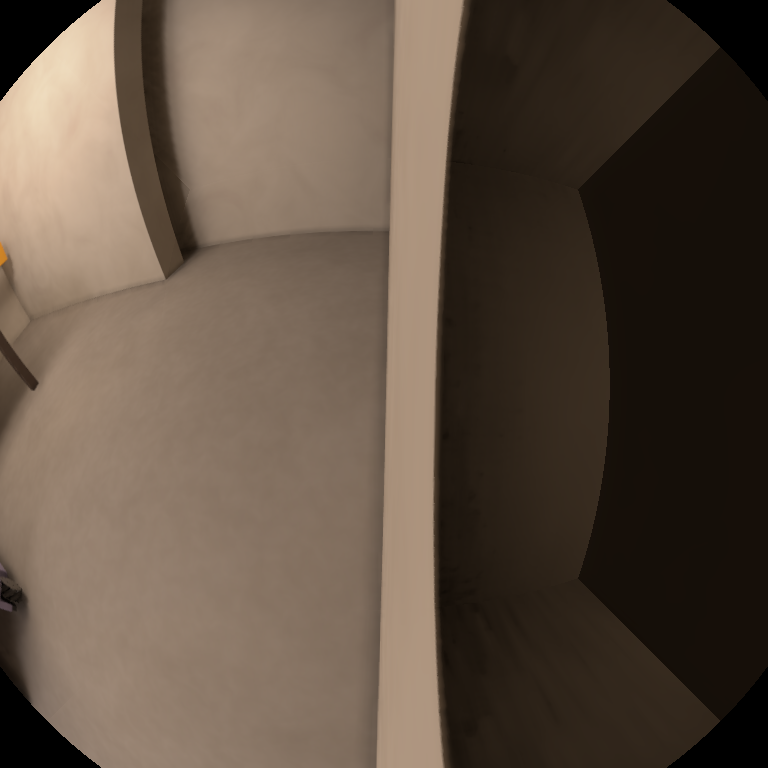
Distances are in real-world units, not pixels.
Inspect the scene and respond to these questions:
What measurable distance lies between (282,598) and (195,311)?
3.694 ft

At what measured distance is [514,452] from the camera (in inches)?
6.56

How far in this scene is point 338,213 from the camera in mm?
1459

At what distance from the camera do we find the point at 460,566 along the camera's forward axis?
250 millimetres

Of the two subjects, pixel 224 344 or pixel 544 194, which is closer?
pixel 544 194

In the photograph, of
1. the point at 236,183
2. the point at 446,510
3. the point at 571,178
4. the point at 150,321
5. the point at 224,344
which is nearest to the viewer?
the point at 571,178

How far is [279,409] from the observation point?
28.10 inches

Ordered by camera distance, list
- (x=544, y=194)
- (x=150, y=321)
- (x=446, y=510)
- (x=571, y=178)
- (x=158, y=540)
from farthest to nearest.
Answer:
(x=150, y=321)
(x=158, y=540)
(x=446, y=510)
(x=544, y=194)
(x=571, y=178)

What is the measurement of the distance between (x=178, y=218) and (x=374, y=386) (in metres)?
1.854

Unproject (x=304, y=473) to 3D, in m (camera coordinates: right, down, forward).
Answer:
(-0.177, 0.199, 0.603)

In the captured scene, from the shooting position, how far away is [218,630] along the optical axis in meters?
0.353

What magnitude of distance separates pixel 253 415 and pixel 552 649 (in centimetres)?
75.3

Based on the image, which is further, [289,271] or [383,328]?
[289,271]

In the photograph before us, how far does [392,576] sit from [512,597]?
130 mm

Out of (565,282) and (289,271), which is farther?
(289,271)

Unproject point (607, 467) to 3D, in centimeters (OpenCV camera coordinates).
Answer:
(8.3, 3.1, 8.1)

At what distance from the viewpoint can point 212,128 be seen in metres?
0.951

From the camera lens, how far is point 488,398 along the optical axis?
221 mm

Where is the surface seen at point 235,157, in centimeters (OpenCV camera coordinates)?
(-84.9, -129.4, 112.4)

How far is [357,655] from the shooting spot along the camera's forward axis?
355 mm

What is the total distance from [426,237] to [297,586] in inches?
23.83

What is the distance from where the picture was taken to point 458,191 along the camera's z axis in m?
0.287

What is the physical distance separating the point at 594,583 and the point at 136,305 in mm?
1840
